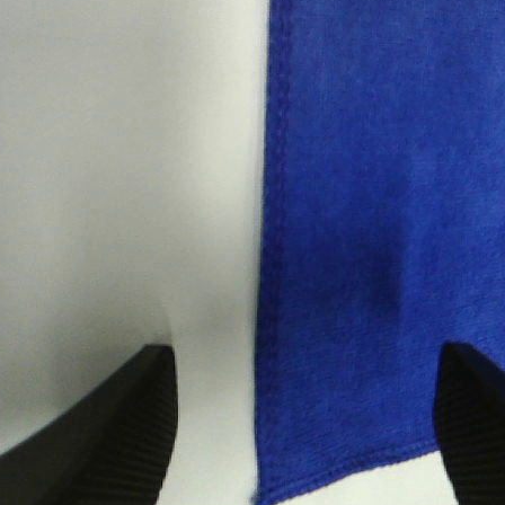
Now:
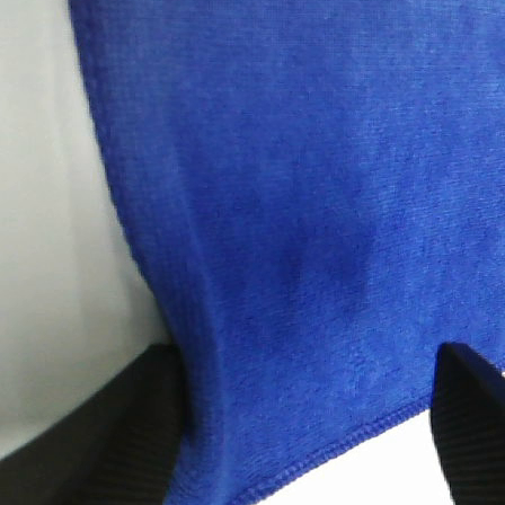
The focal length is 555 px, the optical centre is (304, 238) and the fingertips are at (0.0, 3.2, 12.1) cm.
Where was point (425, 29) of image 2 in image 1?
out of view
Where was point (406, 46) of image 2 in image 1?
out of view
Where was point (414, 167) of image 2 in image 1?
out of view
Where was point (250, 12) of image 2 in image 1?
[412, 23]
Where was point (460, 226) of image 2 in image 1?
out of view
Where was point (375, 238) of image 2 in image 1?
out of view
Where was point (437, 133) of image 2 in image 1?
out of view
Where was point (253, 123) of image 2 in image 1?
[407, 117]
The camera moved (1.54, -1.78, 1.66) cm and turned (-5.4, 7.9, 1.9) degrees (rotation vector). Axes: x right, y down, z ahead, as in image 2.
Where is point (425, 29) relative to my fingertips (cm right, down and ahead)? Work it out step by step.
Match in image 1: out of view, so can't triangulate
Estimated depth ≈ 13.4 cm
Right of the camera = (x - centre x) · depth / focal length = (425 - 304) · 13.4 / 555 = 2.9 cm
Down from the camera = (y - centre y) · depth / focal length = (29 - 238) · 13.4 / 555 = -5.0 cm
Offset = (right, down, depth) - fingertips = (2.9, -5.0, 13.4) - (0.0, 3.2, 12.1) = (2.9, -8.2, 1.3) cm
Is that point where the fingertips would close? no
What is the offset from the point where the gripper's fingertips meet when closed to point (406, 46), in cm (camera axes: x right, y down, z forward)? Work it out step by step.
Match in image 1: out of view, so can't triangulate
Estimated depth ≈ 13.2 cm
Right of the camera = (x - centre x) · depth / focal length = (406 - 304) · 13.2 / 555 = 2.4 cm
Down from the camera = (y - centre y) · depth / focal length = (46 - 238) · 13.2 / 555 = -4.6 cm
Offset = (right, down, depth) - fingertips = (2.4, -4.6, 13.2) - (0.0, 3.2, 12.1) = (2.4, -7.8, 1.1) cm
Is that point where the fingertips would close? no
